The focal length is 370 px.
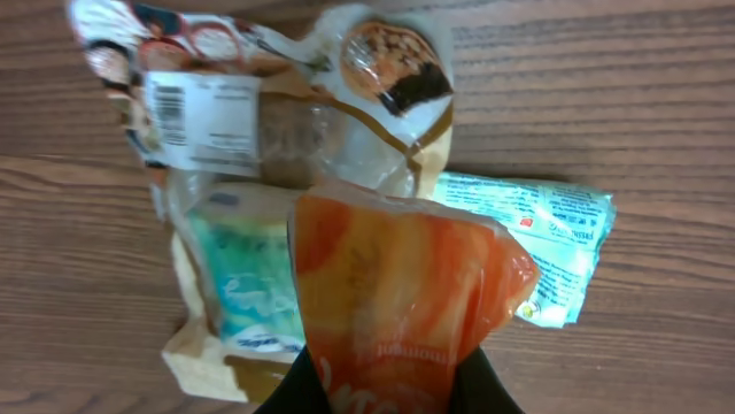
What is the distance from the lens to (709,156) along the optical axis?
18.6 cm

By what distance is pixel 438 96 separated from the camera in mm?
140

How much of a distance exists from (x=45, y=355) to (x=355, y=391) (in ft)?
0.90

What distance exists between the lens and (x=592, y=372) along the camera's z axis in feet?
0.80

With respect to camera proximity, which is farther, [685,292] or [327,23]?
[685,292]

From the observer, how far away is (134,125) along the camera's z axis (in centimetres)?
16.2

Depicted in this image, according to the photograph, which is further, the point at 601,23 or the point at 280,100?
the point at 601,23

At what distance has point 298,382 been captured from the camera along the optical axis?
60mm

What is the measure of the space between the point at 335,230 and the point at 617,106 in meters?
0.17

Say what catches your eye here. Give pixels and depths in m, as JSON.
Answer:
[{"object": "table", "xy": [643, 104], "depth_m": 0.176}, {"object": "brown bag", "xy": [287, 127], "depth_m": 0.142}, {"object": "teal pack", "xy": [540, 248], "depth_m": 0.171}]

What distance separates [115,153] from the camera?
18.4cm

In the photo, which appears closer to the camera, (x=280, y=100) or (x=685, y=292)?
(x=280, y=100)

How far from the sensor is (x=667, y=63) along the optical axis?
0.17 meters

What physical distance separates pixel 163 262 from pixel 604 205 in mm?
228

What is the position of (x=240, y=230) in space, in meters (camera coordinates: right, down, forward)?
(-0.046, 0.008, 0.134)

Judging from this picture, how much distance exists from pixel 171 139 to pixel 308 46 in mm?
69

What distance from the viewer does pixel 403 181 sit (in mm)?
154

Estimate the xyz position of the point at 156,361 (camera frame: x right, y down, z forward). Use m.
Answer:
(-0.136, 0.098, 0.237)
